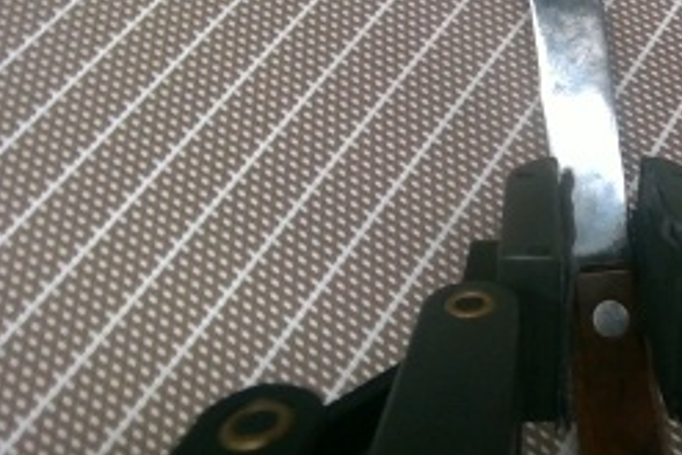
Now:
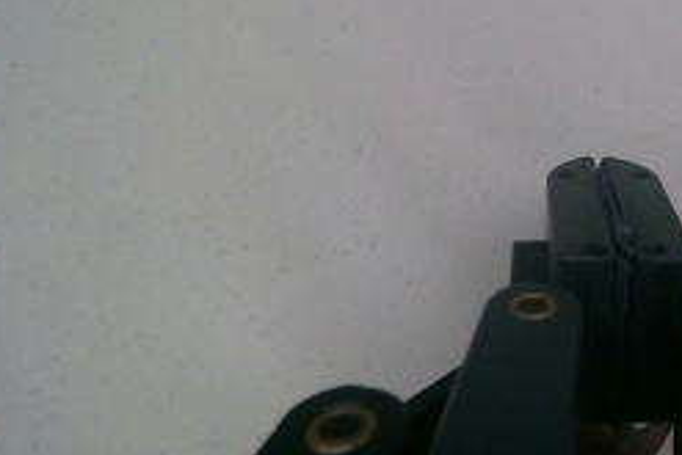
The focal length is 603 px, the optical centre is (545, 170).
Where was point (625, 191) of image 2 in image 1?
on the gripper
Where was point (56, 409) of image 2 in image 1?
out of view
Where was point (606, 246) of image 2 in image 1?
on the gripper
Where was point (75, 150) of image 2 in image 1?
out of view
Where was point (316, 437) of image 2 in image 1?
on the gripper
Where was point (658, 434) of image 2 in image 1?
on the gripper
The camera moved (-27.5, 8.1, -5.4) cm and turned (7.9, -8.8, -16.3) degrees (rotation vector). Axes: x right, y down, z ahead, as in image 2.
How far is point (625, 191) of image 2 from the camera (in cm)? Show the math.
Same point in image 1: it moves with the camera, so can't triangulate
Estimated depth ≈ 8.8 cm
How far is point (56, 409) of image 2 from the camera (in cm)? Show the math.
Same point in image 1: out of view, so can't triangulate
Estimated depth ≈ 9.5 cm
